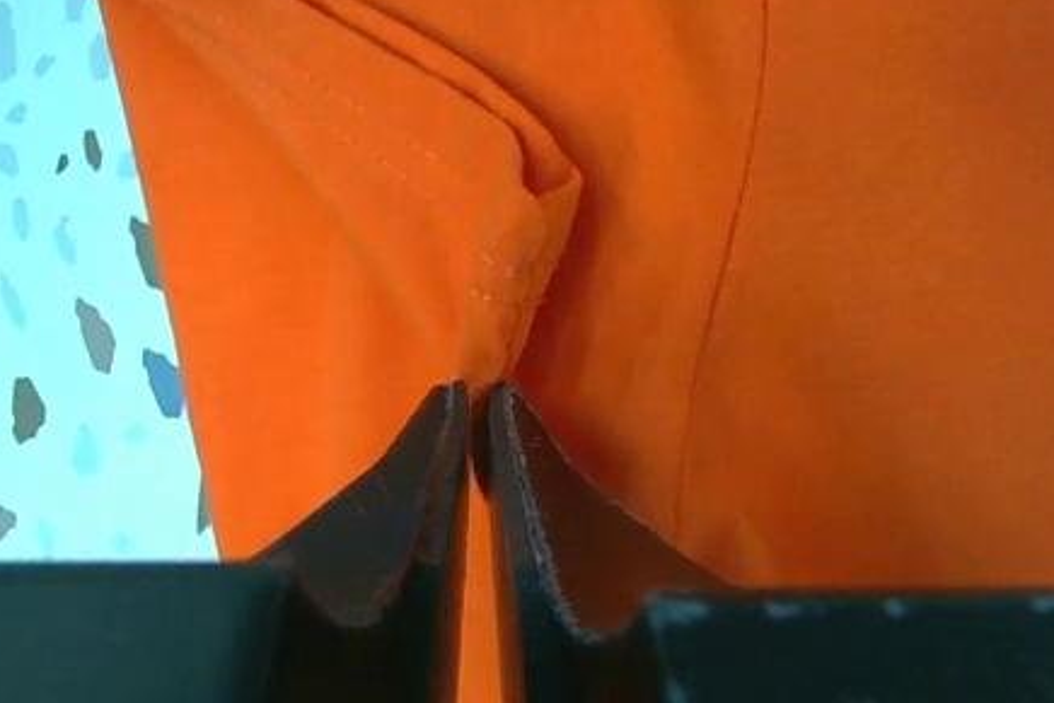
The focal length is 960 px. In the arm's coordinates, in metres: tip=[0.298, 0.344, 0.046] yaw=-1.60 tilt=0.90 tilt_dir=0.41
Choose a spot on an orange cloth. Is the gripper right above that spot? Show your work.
Orange cloth: at (736, 76)
Going straight down, the gripper lands at: (474, 409)
Offset right in the picture ≈ 0.034 m
Offset up in the picture ≈ 0.052 m
Picture right, in the arm's axes = (cos(yaw), sin(yaw)) = (cos(-1.60), sin(-1.60)) = (-0.029, -1.000)
Picture up, in the arm's axes = (-sin(yaw), cos(yaw)) = (1.000, -0.029)
Move = offset right × picture right + offset up × picture up = 0.034 × (-0.029, -1.000) + 0.052 × (1.000, -0.029) = (0.051, -0.036) m
New position = tip + move = (0.298, 0.344) + (0.051, -0.036) = (0.349, 0.308) m
Distance to move = √(0.051² + (-0.036)²) = 0.062 m
Lined up (within 0.02 m)? 0.062 ≥ 0.02, so no
